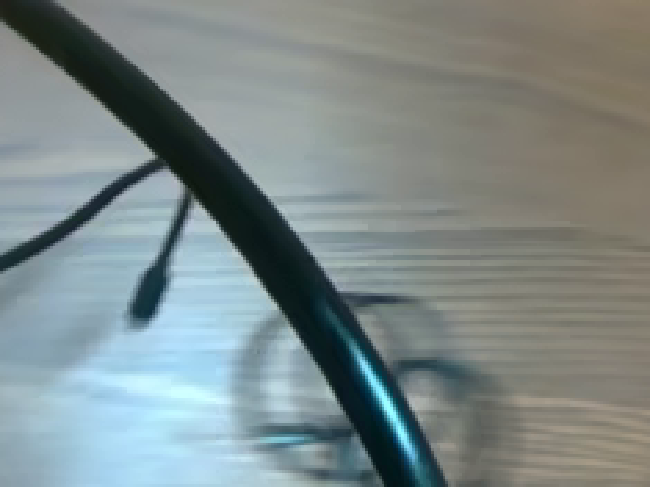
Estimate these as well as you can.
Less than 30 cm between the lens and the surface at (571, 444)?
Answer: No
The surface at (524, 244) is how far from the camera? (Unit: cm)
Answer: Seen from the camera, the surface at (524, 244) lies at a depth of 59.7 cm.
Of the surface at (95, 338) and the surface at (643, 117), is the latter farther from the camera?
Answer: Yes
